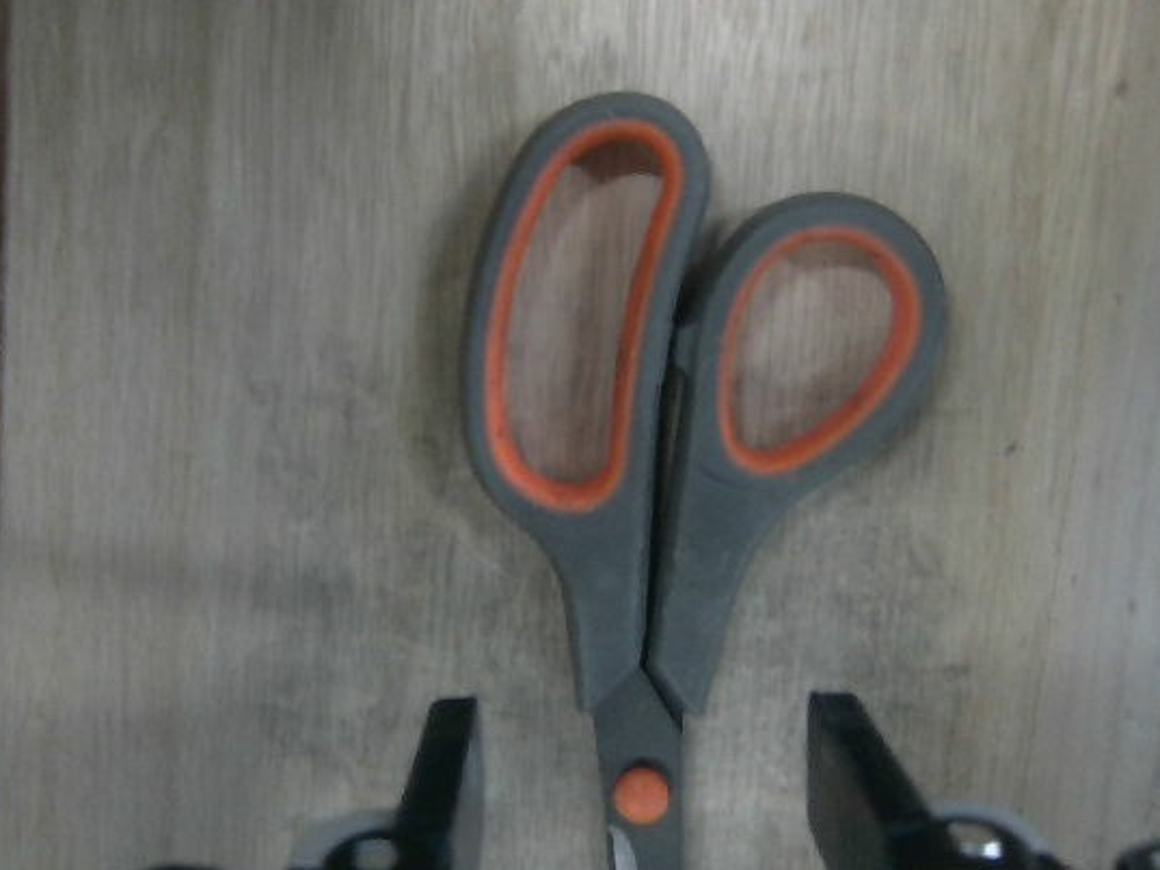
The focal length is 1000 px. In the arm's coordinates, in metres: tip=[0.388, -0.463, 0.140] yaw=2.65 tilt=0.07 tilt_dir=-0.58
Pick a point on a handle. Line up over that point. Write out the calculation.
Handle: pixel (590, 523)
Going straight down, the gripper lands at: (643, 708)
Gap right in the image ≈ -0.008 m
Gap up in the image ≈ 0.034 m
Image right, in the arm's axes = (cos(yaw), sin(yaw)) = (cos(2.65), sin(2.65)) = (-0.882, 0.472)
Image up, in the arm's axes = (-sin(yaw), cos(yaw)) = (-0.472, -0.882)
Move = gap right · image right + gap up · image up = -0.008 · (-0.882, 0.472) + 0.034 · (-0.472, -0.882) = (-0.009, -0.034) m
Target = tip + move = (0.388, -0.463) + (-0.009, -0.034) = (0.379, -0.497) m
Length of the move = √((-0.009)² + (-0.034)²) = 0.035 m
Lined up before moving (within 0.02 m)? 0.035 ≥ 0.02, so no
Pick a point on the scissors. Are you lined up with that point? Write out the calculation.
Scissors: pixel (646, 566)
Going straight down, the gripper lands at: (643, 708)
Gap right in the image ≈ 0.001 m
Gap up in the image ≈ 0.026 m
Image right, in the arm's axes = (cos(yaw), sin(yaw)) = (cos(2.65), sin(2.65)) = (-0.882, 0.472)
Image up, in the arm's axes = (-sin(yaw), cos(yaw)) = (-0.472, -0.882)
Move = gap right · image right + gap up · image up = 0.001 · (-0.882, 0.472) + 0.026 · (-0.472, -0.882) = (-0.013, -0.022) m
Target = tip + move = (0.388, -0.463) + (-0.013, -0.022) = (0.375, -0.485) m
Length of the move = √((-0.013)² + (-0.022)²) = 0.026 m
Lined up (within 0.02 m)? 0.026 ≥ 0.02, so no
